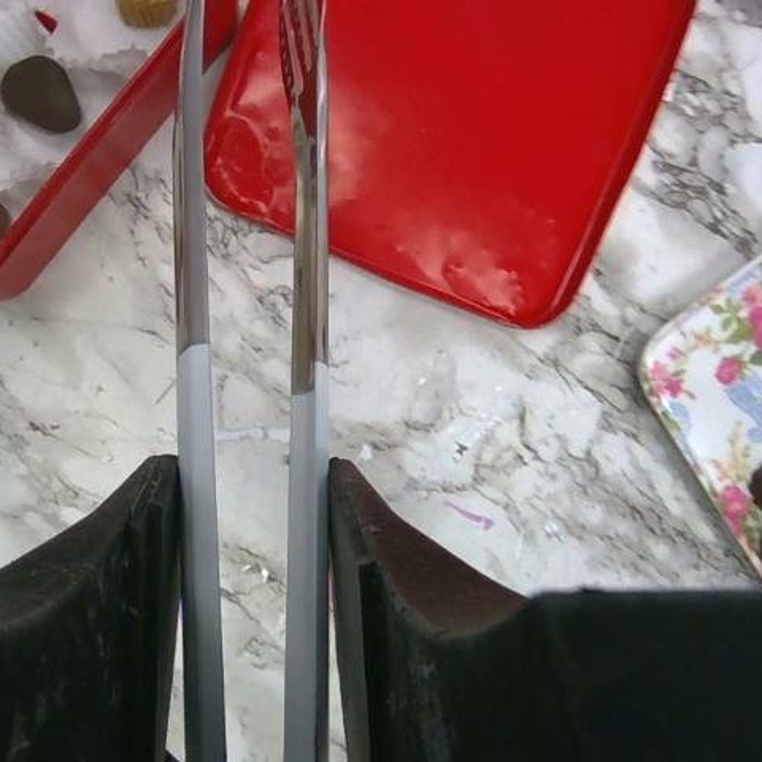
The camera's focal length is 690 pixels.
fingertips to the red lid = 0.246 m
fingertip-to-red box near (129, 123) distance = 0.185 m
